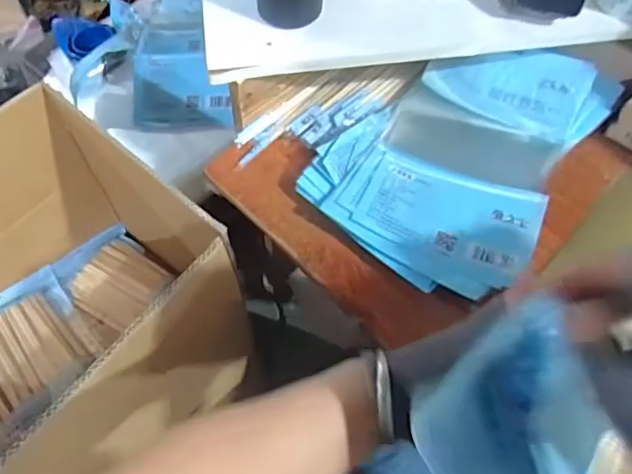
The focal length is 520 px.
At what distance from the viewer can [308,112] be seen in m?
0.691

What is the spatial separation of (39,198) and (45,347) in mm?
225

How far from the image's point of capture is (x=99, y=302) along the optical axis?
0.830m

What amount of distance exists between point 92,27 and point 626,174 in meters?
0.903

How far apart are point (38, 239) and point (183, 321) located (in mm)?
411

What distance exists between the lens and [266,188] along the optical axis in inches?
25.68

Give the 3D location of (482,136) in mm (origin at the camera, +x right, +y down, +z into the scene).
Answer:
(211, -132, 676)

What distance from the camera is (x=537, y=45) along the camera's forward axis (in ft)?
2.152

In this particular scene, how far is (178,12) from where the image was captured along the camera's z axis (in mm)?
952

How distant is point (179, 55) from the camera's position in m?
0.892

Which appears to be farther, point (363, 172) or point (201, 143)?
point (201, 143)

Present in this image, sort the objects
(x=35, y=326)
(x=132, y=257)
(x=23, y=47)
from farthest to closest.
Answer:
(x=23, y=47)
(x=132, y=257)
(x=35, y=326)

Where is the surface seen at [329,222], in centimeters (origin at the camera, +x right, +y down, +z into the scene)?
(1.5, -2.0, 63.1)

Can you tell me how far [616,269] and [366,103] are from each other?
52.6cm

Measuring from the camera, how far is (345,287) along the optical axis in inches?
23.66

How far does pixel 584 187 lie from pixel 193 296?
52.8 cm

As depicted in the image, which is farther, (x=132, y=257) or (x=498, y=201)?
(x=132, y=257)

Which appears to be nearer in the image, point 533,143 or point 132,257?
point 533,143

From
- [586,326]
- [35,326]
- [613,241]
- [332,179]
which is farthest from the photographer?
[35,326]

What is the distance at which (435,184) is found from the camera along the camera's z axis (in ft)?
2.107

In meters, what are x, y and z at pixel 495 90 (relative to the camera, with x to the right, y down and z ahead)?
(0.236, -0.197, 0.695)

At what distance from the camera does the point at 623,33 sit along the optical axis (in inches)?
25.92

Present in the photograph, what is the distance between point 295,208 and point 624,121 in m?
0.439
